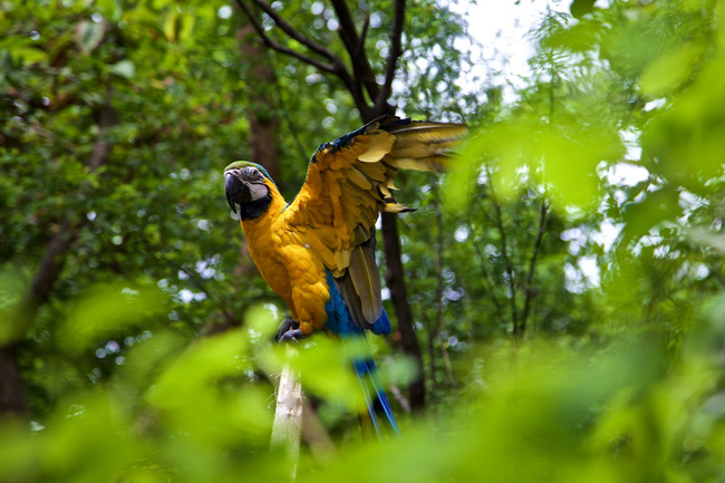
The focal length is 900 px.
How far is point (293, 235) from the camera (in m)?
2.316
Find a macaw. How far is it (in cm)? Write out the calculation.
Location: (336, 232)
Edges: (360, 127), (365, 424)
Span in the image = √((365 − 360)² + (424 − 127)²) = 297 px
Physical span ≈ 75.0 cm
Distance from the camera = focal length × physical span ÷ span in the image = 900 × 75.0 ÷ 297 = 227.3 cm
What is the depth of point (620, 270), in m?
1.218
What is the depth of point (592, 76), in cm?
133.8
